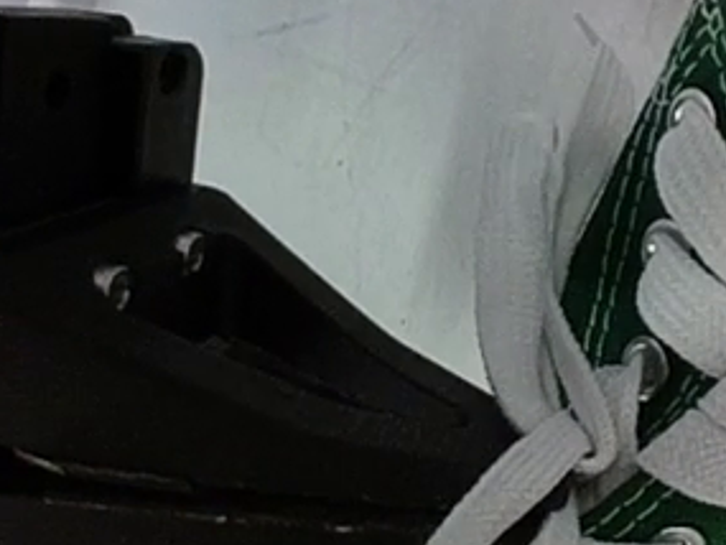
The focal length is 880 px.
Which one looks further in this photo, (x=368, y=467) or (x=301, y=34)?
(x=301, y=34)

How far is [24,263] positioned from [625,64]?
11.8cm

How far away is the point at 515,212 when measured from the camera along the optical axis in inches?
4.80

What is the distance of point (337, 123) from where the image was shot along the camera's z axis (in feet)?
0.824

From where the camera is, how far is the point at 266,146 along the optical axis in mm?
287

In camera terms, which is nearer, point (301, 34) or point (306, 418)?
point (306, 418)

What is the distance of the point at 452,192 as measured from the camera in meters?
0.212

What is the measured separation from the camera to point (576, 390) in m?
0.113

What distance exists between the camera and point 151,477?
0.337 ft

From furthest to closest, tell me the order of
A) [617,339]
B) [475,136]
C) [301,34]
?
[301,34], [475,136], [617,339]

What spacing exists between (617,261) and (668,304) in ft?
0.060

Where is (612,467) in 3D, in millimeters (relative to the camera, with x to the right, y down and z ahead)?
(32, 25, 108)

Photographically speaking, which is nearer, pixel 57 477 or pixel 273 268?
pixel 57 477

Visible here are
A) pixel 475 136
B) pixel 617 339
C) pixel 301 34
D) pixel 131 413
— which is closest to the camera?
pixel 131 413

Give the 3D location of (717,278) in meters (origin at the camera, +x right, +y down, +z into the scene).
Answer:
(0.042, 0.001, 0.098)

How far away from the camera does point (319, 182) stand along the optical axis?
0.261 metres

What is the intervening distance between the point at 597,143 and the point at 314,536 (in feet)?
0.340

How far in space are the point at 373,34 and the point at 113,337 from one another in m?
0.155

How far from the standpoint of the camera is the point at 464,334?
0.696 ft

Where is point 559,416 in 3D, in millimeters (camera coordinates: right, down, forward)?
(25, 19, 112)

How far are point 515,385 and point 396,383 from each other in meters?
0.018

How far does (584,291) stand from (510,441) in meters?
0.029

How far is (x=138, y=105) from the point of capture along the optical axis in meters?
0.134
